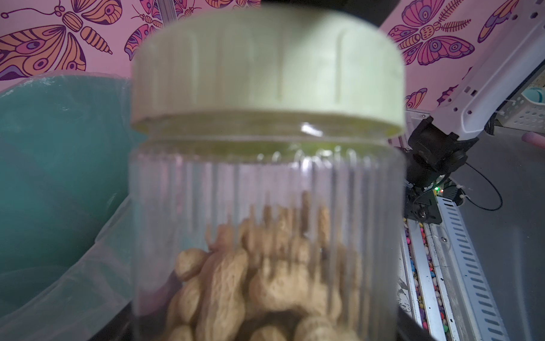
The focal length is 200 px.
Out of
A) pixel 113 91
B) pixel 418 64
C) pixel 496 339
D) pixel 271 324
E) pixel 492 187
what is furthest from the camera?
pixel 418 64

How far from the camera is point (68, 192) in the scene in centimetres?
25.4

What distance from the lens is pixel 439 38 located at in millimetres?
558

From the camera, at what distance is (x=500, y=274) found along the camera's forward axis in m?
0.373

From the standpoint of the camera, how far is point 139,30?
1.825ft

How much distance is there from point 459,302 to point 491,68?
33.2 cm

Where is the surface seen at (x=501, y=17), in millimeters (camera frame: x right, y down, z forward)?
(562, -352, 515)

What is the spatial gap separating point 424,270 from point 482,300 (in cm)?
8.4

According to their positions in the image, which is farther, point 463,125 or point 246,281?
point 463,125

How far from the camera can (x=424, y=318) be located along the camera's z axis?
32.5cm

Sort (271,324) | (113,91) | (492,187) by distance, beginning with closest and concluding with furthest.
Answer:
(271,324)
(113,91)
(492,187)

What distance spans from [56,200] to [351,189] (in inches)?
13.83

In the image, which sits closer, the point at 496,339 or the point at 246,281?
the point at 246,281

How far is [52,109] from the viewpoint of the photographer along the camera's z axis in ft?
0.713

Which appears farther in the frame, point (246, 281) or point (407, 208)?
point (407, 208)

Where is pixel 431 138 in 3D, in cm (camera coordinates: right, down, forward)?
(28.1, -5.3, 37.0)

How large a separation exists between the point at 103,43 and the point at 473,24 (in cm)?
93.1

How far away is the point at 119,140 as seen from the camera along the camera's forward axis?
26.7 cm

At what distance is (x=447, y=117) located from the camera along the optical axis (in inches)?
13.23

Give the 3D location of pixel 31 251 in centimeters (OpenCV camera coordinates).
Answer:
(-27.6, 8.7, 21.9)

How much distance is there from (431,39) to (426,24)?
0.044m

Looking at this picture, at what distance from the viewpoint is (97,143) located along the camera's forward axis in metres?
0.261

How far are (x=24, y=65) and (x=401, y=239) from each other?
30.72 inches
